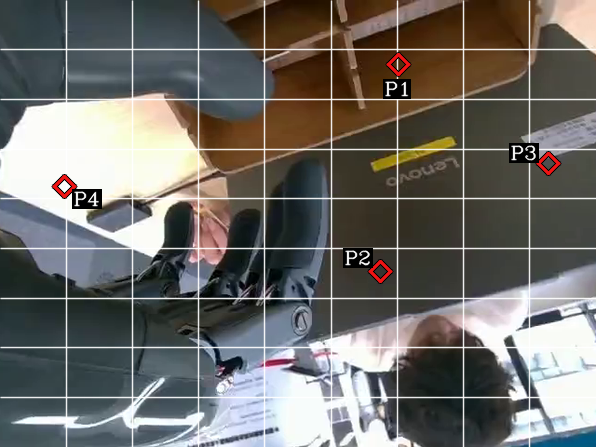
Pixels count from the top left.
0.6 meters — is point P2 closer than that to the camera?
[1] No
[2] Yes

[2] Yes

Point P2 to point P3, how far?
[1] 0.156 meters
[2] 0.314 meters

[1] 0.156 meters

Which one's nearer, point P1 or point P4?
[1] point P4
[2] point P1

[2] point P1

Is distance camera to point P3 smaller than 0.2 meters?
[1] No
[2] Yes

[1] No

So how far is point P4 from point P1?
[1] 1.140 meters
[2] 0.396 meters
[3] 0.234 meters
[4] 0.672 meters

[2] 0.396 meters

